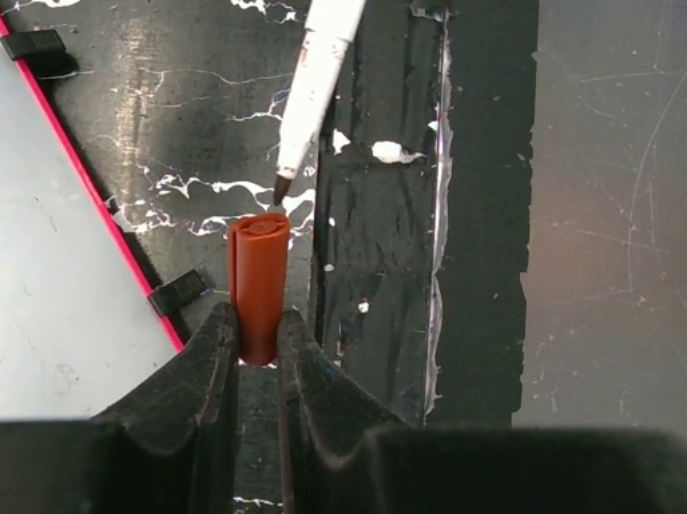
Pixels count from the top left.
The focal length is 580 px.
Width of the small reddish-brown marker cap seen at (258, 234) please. roughly 1.2cm
